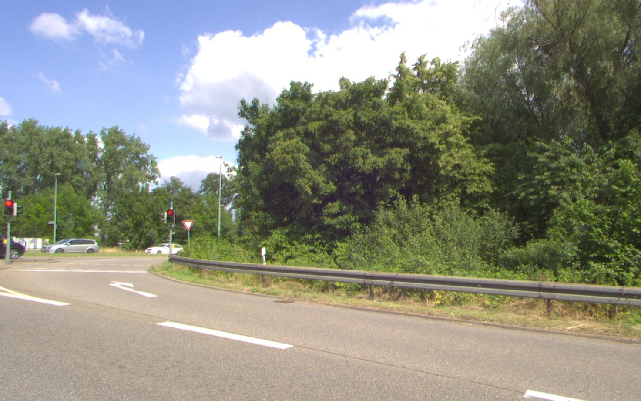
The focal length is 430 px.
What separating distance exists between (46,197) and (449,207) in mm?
78426

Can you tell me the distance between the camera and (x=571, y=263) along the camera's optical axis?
10.5 meters

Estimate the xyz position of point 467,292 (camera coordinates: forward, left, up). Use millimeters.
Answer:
(8593, -3051, -1832)

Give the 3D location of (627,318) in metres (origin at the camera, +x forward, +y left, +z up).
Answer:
(7.38, -5.62, -2.07)

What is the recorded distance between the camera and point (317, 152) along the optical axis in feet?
90.1

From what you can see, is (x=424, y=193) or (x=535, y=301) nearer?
(x=535, y=301)

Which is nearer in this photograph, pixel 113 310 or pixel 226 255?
pixel 113 310

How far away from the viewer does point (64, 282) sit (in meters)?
13.5

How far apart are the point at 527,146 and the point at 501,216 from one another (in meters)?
8.23

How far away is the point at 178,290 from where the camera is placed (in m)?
12.6

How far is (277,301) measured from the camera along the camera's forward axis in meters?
10.8

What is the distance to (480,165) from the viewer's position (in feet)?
76.1

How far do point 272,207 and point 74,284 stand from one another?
15.4 m

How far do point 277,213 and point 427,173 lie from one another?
10.1 m

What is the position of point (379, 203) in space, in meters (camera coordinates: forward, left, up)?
(22.18, -3.08, -0.13)

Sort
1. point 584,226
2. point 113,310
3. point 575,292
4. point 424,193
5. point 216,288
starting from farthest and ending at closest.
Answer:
point 424,193 → point 216,288 → point 584,226 → point 113,310 → point 575,292

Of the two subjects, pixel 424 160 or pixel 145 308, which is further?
pixel 424 160

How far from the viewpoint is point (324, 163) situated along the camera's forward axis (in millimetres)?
25440

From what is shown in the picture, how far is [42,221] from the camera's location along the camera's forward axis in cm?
7765

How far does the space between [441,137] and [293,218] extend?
10417 mm

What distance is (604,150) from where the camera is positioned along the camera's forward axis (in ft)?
61.4

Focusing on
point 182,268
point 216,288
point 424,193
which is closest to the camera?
point 216,288

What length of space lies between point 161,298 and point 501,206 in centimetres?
1865
